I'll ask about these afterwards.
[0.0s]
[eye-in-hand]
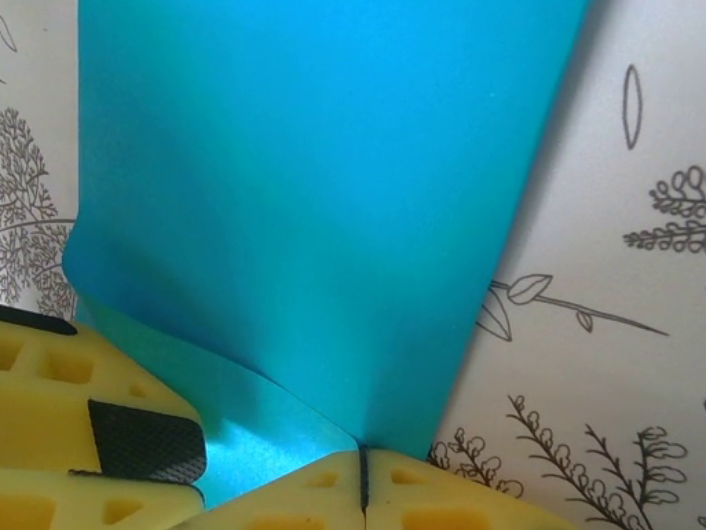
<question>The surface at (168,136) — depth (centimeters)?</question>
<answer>10.0 cm</answer>
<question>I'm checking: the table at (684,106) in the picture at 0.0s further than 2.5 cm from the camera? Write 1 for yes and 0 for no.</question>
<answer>1</answer>
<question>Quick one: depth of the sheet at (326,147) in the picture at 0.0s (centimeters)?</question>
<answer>8.1 cm</answer>
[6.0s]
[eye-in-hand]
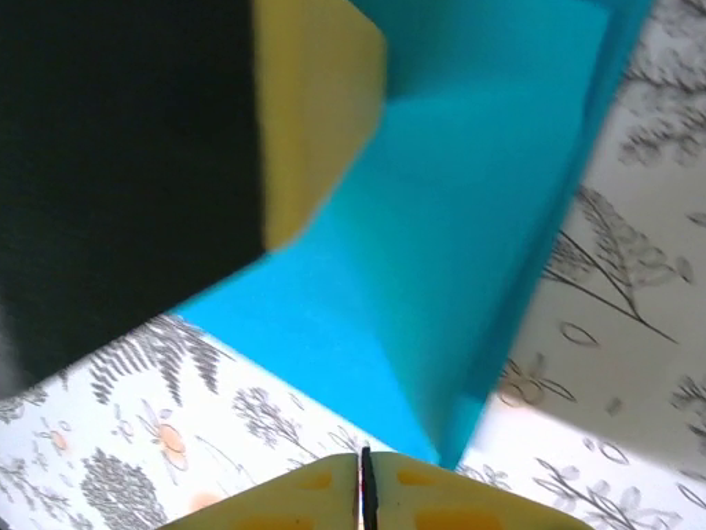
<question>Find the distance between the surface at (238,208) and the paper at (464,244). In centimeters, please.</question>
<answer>5.0 cm</answer>
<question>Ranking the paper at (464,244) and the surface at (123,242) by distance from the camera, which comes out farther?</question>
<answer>the paper at (464,244)</answer>
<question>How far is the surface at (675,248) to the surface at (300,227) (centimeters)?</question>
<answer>5.7 cm</answer>
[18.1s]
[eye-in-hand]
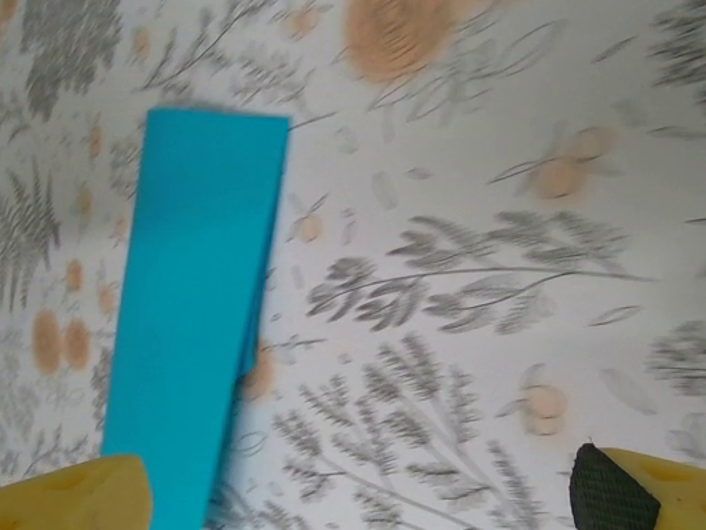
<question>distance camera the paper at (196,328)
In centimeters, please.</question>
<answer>22.9 cm</answer>
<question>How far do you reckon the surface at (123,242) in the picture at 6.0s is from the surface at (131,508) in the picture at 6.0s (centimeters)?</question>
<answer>18.9 cm</answer>
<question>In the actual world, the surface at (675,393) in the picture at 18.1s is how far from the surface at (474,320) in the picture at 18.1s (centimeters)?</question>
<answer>5.4 cm</answer>
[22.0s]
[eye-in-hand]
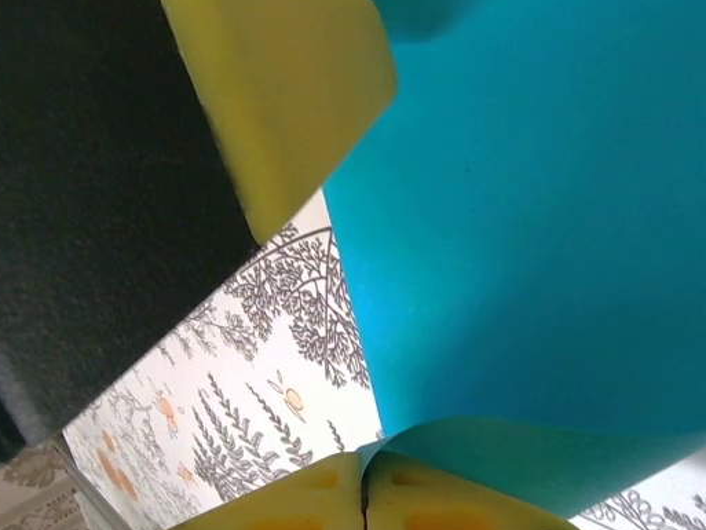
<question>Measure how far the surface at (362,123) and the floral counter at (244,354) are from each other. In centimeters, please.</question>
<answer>12.7 cm</answer>
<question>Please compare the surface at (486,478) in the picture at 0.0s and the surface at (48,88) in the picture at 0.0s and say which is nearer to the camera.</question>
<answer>the surface at (486,478) in the picture at 0.0s</answer>
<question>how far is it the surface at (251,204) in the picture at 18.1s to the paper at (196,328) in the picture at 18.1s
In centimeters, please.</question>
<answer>5.9 cm</answer>
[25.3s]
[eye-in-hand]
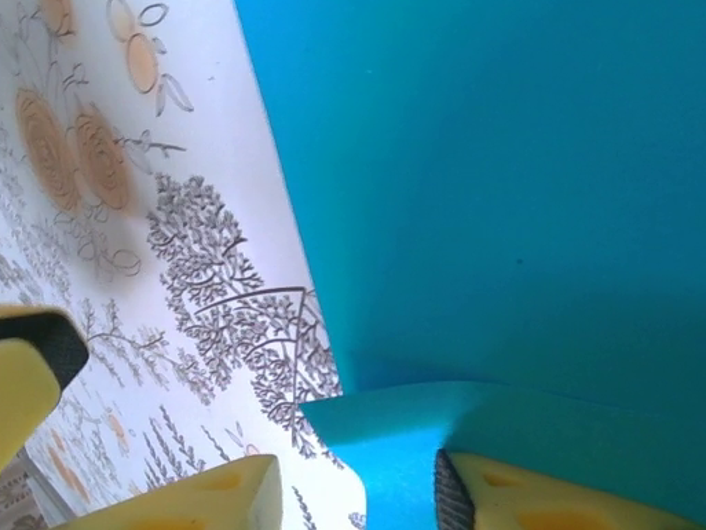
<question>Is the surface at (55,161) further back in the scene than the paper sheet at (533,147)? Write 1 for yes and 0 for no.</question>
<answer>1</answer>
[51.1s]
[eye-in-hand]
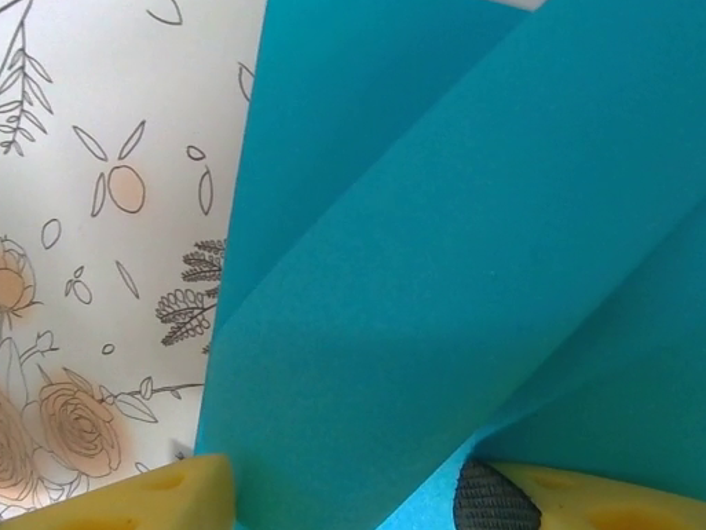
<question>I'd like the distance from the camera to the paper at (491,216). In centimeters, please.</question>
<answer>6.8 cm</answer>
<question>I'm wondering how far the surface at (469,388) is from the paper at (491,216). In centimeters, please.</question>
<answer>2.4 cm</answer>
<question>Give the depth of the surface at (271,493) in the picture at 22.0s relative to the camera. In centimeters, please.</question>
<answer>7.4 cm</answer>
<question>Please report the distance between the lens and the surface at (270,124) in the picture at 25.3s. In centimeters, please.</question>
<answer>9.2 cm</answer>
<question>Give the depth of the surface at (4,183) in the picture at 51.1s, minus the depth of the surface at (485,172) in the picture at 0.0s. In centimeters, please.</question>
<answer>4.8 cm</answer>
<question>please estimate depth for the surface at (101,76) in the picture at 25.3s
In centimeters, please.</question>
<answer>12.8 cm</answer>
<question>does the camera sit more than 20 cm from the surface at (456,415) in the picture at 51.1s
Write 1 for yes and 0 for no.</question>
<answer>0</answer>
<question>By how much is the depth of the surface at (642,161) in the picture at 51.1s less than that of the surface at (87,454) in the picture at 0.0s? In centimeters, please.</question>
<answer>3.9 cm</answer>
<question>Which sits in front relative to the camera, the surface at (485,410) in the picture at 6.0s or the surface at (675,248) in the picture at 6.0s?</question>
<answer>the surface at (675,248) in the picture at 6.0s</answer>
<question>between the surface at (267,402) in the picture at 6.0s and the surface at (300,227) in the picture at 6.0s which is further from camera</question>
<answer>the surface at (267,402) in the picture at 6.0s</answer>
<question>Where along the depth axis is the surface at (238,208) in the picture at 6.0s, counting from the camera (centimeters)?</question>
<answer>6.3 cm</answer>
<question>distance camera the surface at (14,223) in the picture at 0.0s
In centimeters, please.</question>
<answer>14.4 cm</answer>
